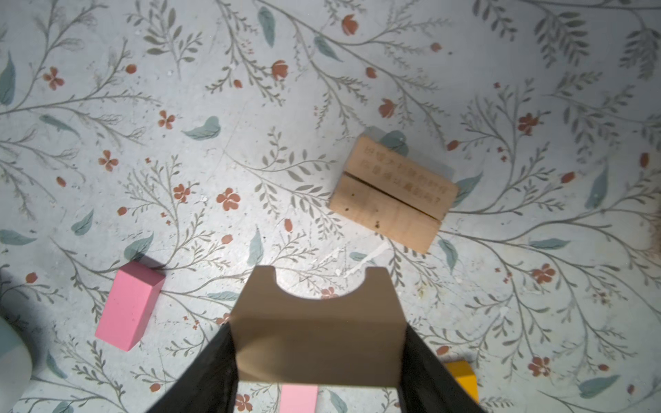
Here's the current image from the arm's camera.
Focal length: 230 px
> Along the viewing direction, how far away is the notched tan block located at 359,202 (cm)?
Looks like 15.7 cm.
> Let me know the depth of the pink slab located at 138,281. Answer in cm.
Estimated at 17.2 cm.
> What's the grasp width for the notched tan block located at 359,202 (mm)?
Around 24 mm, I'd say.
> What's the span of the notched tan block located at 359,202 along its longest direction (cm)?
It's about 7.5 cm long.
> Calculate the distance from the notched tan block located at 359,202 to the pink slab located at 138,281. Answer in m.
approx 0.170 m
